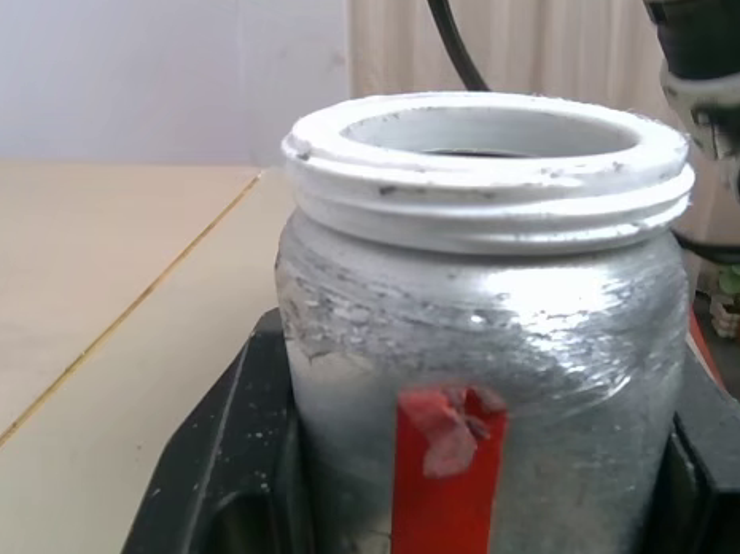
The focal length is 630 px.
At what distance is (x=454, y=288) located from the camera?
0.179 feet

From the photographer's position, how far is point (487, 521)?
0.06 meters

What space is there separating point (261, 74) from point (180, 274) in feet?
1.25

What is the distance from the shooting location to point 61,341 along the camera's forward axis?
0.41m

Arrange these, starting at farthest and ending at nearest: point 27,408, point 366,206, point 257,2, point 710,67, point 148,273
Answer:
point 257,2 → point 148,273 → point 27,408 → point 710,67 → point 366,206

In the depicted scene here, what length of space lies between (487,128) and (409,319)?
3.2cm

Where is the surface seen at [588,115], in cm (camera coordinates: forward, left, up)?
(7.1, -2.5, 1.9)

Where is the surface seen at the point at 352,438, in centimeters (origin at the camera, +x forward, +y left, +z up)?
(6.1, 0.2, -1.6)

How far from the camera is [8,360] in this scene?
0.40m

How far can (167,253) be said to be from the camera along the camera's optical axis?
53.2cm

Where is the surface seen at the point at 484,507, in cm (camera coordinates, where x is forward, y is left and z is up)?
(5.7, -1.1, -2.1)

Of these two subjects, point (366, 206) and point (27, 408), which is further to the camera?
point (27, 408)

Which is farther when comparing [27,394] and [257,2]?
[257,2]

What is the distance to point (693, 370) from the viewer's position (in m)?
0.07

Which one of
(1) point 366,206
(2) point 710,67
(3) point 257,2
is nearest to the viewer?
(1) point 366,206

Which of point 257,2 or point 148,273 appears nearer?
point 148,273

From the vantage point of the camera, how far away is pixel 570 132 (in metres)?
0.07

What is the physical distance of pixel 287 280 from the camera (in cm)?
6.3

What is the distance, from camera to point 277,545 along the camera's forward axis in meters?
0.06

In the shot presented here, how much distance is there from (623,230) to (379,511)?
0.118 feet

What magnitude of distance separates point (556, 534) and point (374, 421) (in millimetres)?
21
